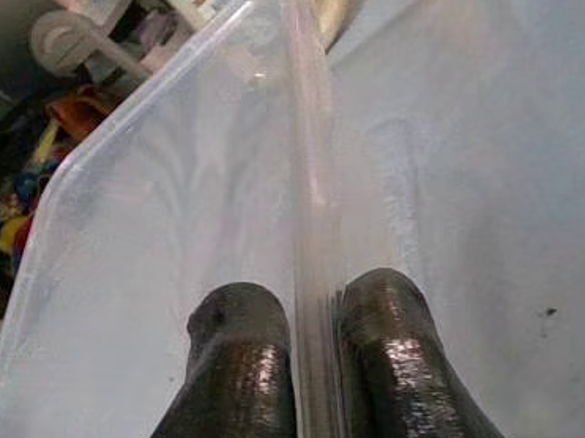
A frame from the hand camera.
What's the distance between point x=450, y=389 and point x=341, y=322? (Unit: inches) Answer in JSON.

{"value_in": 1.0}

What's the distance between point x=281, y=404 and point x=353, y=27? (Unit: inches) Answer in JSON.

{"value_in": 11.7}

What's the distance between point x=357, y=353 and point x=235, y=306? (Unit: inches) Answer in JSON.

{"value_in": 0.7}

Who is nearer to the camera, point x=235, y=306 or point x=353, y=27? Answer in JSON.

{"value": "point x=235, y=306"}

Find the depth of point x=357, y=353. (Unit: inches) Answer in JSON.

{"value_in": 3.0}

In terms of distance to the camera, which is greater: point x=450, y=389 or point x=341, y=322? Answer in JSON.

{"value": "point x=341, y=322"}

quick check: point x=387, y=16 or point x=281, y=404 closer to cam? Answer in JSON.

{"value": "point x=281, y=404"}

